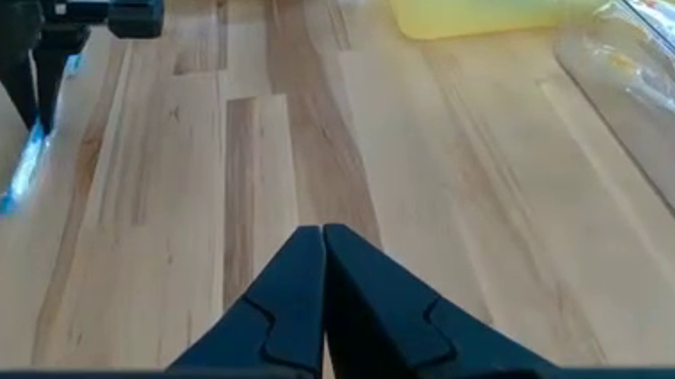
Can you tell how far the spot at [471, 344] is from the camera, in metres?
Roughly 0.065m.
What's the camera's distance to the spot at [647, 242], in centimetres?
Roughly 32.1cm.
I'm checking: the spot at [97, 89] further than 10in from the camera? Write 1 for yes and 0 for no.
1
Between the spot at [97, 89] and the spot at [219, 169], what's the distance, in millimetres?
Roughly 144mm.
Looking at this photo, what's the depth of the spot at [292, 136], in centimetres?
Roughly 38.5cm.
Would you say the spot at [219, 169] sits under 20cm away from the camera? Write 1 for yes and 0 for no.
0
